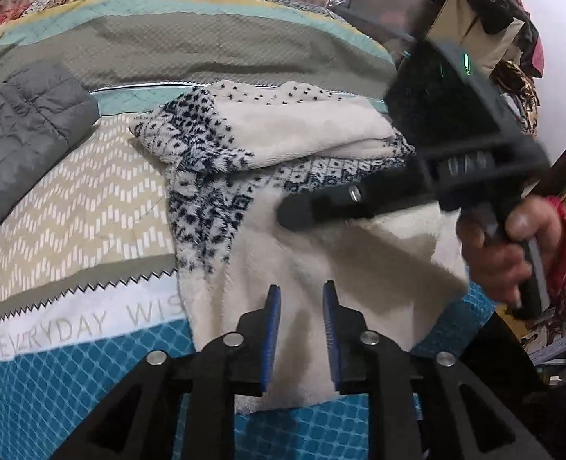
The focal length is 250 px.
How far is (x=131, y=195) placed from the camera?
224mm

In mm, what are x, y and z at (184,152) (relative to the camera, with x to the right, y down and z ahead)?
(-104, -80, 241)

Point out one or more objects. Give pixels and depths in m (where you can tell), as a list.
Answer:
- folded grey puffer jacket [16,135]
- box [457,23]
- patterned quilt [94,216]: 0.196 m

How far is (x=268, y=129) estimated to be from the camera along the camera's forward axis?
12.01 inches

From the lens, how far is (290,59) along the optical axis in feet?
1.800

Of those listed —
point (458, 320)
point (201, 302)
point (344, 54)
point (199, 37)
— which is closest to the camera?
point (201, 302)

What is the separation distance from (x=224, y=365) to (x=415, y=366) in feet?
0.197

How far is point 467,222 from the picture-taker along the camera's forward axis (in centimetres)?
13.3

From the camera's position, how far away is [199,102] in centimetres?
26.7

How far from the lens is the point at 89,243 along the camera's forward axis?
179 mm

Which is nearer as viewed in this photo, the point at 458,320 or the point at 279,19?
the point at 458,320

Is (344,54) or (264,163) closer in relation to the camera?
(264,163)

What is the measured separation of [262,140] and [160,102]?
0.749ft

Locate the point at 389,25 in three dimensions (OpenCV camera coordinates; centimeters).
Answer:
(50.9, -102.0, 85.3)

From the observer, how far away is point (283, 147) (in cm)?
28.8

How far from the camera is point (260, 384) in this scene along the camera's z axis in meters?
0.064

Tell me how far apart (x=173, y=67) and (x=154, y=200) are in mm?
346

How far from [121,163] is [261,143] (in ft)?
0.569
